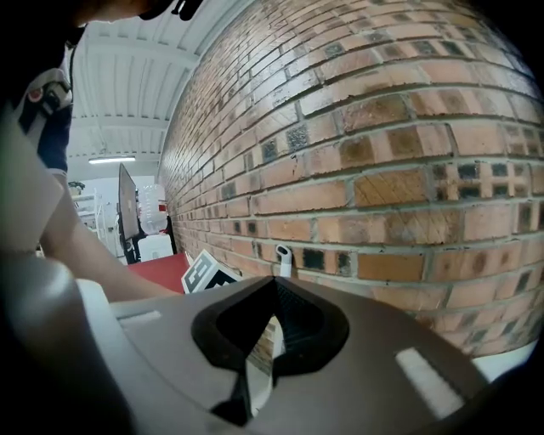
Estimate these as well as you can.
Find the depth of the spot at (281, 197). 0.274 m
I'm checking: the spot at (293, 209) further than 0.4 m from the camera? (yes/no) No
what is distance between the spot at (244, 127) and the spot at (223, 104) 0.215 m
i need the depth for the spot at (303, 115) 0.210 m
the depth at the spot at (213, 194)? 0.480 m
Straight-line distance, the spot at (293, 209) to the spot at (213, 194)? 0.365 m
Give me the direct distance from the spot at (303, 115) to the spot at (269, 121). 0.093 m
